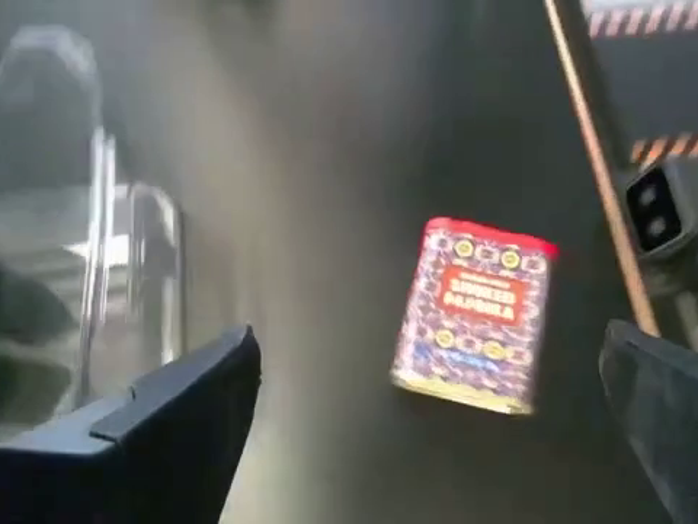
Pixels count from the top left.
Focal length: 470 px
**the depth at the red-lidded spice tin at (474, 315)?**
20.8cm.

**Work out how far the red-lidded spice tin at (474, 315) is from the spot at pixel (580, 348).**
8.5cm.

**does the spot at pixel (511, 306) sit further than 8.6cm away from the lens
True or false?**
True.

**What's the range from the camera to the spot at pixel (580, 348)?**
24.9cm.

